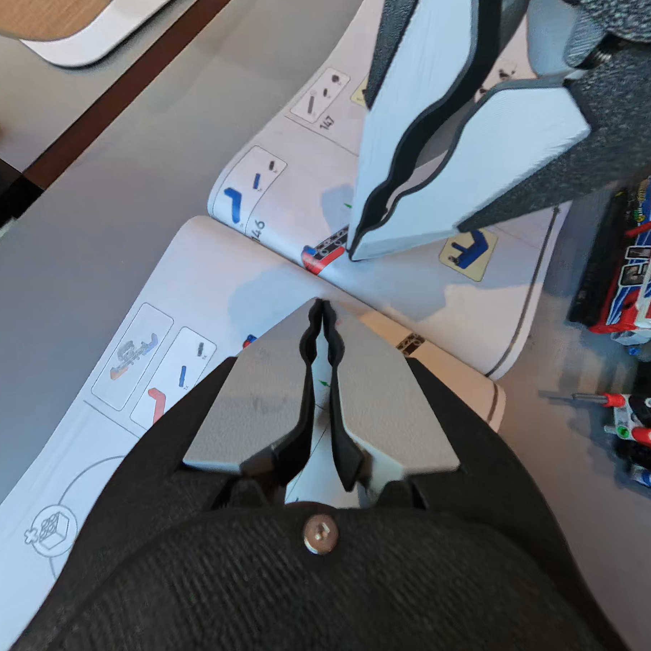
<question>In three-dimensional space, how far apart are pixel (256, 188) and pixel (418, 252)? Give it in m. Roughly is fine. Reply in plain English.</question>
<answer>The distance separating pixel (256, 188) and pixel (418, 252) is roughly 0.11 meters.</answer>
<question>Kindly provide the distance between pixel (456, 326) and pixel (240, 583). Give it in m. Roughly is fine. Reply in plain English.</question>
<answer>The segment joining pixel (456, 326) and pixel (240, 583) has a length of 0.15 meters.</answer>
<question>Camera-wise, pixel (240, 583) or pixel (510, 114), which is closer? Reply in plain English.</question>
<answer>Pixel (240, 583) and pixel (510, 114) differ in depth, and the closer of them is pixel (240, 583).</answer>
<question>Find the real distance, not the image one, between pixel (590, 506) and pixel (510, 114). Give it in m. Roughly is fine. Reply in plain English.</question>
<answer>Measured point to point, pixel (590, 506) and pixel (510, 114) are 0.20 meters apart.</answer>
